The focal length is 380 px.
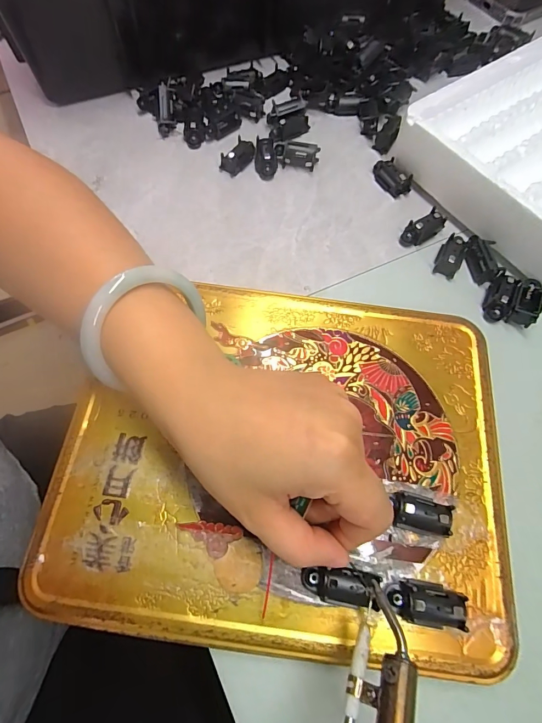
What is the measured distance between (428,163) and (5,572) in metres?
0.42

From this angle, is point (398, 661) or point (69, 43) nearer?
point (398, 661)

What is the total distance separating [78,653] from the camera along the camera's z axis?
31.9cm

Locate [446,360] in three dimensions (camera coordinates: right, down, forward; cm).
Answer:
(10.8, -0.1, 23.5)

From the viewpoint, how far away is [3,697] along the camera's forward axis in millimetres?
257

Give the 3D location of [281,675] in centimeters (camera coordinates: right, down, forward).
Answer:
(0.5, 15.1, 18.2)

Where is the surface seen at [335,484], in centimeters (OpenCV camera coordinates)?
(2.4, 4.5, 14.0)

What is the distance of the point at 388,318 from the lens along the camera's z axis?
0.24 metres

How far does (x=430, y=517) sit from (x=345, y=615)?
0.06m

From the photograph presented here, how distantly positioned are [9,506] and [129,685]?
0.574 ft

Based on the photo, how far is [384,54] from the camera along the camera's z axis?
1.124 feet

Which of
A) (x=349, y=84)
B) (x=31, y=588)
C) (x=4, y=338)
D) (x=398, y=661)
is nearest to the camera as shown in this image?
(x=398, y=661)

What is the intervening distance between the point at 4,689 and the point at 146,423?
0.730 ft

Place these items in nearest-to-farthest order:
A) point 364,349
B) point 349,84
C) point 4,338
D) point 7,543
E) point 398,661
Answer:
point 398,661, point 364,349, point 7,543, point 349,84, point 4,338

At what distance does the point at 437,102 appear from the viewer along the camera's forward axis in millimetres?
287

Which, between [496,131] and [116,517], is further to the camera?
[496,131]

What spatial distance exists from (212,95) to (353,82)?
0.425ft

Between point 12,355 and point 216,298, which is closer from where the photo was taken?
point 216,298

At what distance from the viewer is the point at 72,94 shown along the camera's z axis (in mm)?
336

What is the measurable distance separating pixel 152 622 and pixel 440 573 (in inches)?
5.55

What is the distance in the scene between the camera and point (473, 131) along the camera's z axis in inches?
11.48

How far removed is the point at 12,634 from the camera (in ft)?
0.88

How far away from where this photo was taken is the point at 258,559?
7.39 inches
